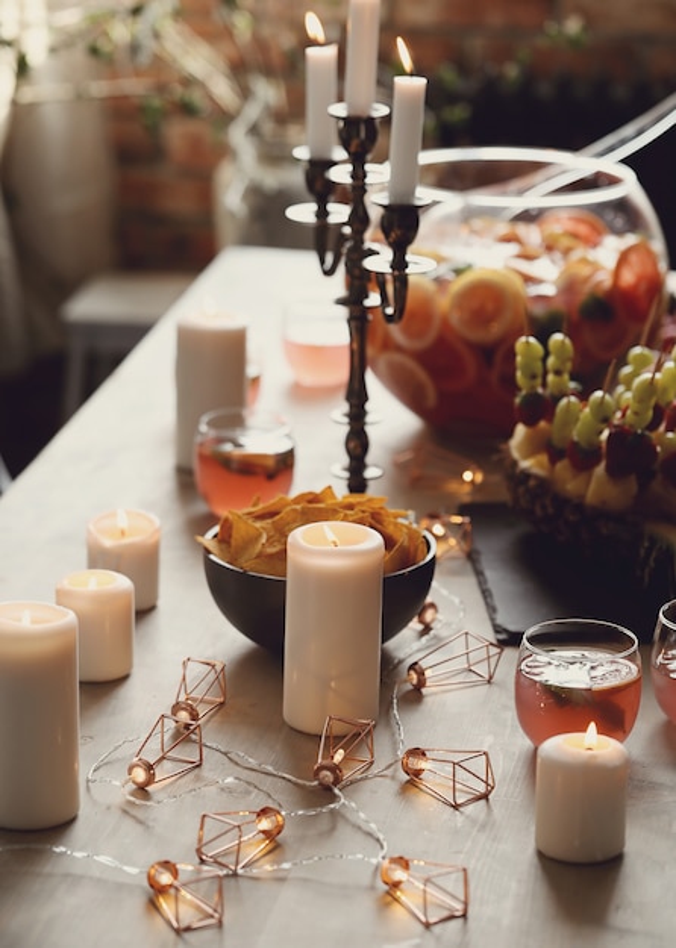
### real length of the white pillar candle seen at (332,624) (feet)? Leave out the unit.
0.5

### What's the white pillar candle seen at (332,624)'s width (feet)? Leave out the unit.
0.2

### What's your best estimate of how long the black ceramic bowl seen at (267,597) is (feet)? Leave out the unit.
0.5

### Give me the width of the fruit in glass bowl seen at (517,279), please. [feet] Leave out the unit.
1.0

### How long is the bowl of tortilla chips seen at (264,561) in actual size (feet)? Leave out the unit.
0.5

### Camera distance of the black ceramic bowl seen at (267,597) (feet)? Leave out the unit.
5.3

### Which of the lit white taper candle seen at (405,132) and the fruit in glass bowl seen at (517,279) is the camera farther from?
fruit in glass bowl

